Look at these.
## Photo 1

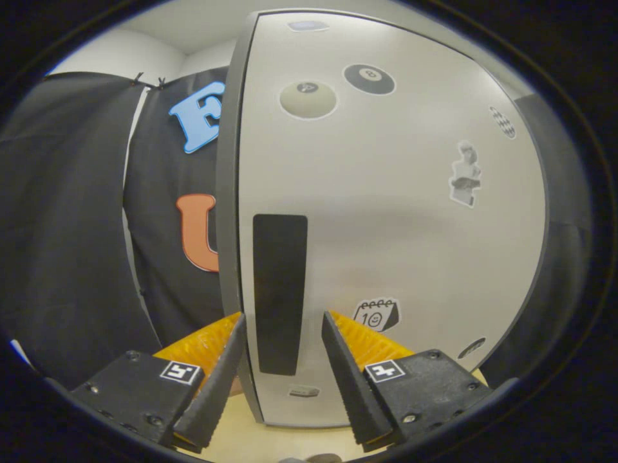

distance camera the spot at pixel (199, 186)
about 68cm

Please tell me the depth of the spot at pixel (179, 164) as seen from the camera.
about 68cm

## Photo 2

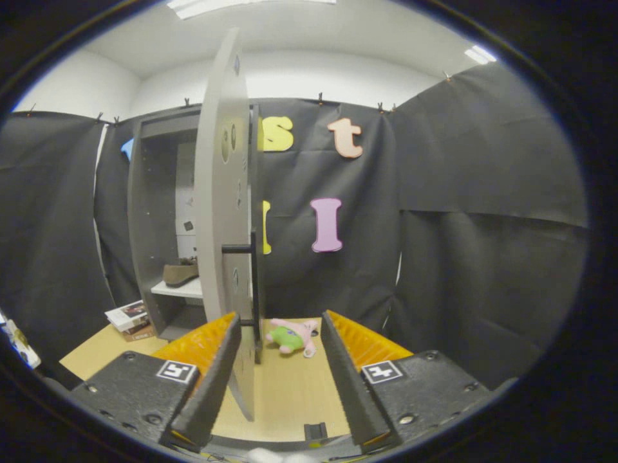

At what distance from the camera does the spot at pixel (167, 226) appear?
about 68cm

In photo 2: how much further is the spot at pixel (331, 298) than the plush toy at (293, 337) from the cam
about 49cm

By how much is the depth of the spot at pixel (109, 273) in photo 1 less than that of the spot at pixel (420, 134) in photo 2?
38cm

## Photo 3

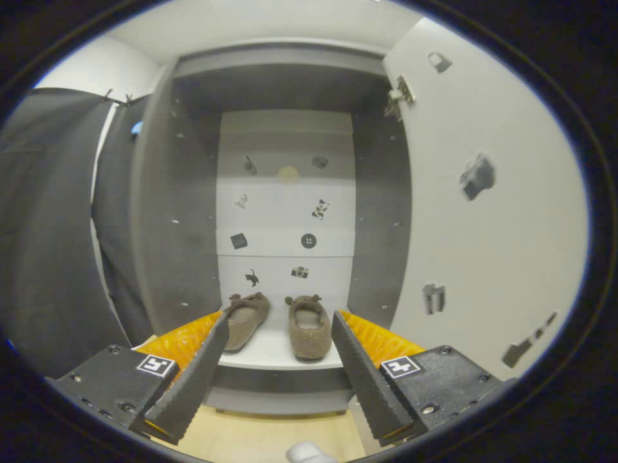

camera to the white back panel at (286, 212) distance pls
about 50cm

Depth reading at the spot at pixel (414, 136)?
about 24cm

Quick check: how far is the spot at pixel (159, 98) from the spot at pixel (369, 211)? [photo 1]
about 119cm

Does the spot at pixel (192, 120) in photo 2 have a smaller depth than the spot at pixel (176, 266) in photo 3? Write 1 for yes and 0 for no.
0

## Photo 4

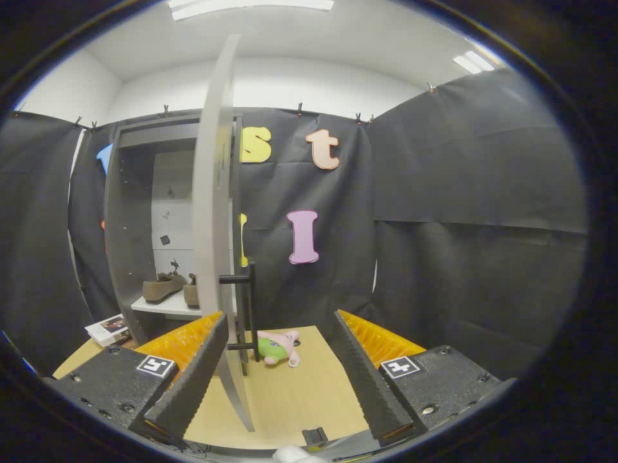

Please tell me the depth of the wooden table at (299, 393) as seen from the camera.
about 49cm

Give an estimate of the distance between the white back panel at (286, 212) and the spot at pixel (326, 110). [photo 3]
about 35cm

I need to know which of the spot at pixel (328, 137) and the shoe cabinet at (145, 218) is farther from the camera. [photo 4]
the spot at pixel (328, 137)

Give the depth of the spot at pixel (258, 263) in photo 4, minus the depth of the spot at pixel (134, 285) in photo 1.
43cm

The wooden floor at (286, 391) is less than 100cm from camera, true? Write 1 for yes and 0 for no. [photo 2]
1

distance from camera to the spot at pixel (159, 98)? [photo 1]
about 65cm

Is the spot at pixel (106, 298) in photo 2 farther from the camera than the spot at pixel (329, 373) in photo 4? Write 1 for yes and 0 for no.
1

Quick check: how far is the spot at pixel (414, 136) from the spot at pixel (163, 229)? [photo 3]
about 39cm

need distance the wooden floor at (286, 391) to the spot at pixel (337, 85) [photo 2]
about 184cm

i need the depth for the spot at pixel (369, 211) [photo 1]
about 15cm

